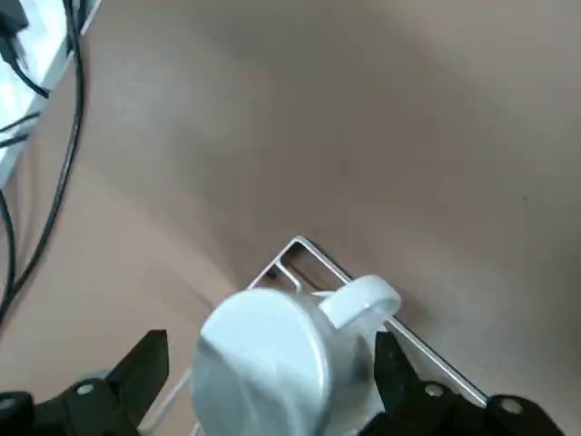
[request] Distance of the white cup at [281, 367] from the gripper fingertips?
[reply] 0.032 m
